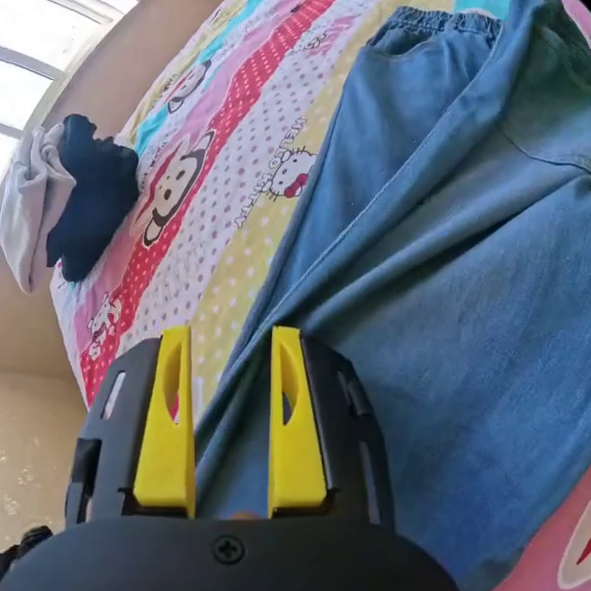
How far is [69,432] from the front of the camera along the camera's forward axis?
0.87m

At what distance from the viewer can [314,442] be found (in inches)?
2.73

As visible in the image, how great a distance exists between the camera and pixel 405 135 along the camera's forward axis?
0.19 m

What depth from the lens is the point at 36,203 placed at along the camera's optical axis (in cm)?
28.2

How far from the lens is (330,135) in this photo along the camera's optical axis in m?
0.23

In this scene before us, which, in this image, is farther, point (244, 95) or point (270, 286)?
point (244, 95)

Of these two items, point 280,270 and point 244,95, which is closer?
point 280,270

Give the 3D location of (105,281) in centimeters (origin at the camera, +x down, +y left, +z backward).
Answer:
(-3.5, 32.4, -40.1)

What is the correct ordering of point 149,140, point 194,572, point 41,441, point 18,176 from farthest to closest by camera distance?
1. point 41,441
2. point 149,140
3. point 18,176
4. point 194,572

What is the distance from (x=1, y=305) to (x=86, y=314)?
1.05 metres

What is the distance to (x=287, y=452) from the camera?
6.5 cm

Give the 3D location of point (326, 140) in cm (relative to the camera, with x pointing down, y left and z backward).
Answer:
(-13.7, -3.3, -23.1)

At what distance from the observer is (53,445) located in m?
0.74

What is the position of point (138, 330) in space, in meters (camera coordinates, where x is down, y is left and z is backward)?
(0.038, 0.189, -0.294)

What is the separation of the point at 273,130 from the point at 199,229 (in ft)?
0.45

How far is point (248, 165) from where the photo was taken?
0.918 feet

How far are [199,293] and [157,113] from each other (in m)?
0.56

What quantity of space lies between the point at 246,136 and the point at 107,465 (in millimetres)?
343

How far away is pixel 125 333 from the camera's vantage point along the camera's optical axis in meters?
0.31

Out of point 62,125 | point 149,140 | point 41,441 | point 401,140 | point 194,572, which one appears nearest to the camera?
point 194,572

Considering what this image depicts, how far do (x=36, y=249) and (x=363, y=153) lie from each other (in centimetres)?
48.4

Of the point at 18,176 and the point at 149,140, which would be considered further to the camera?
the point at 149,140
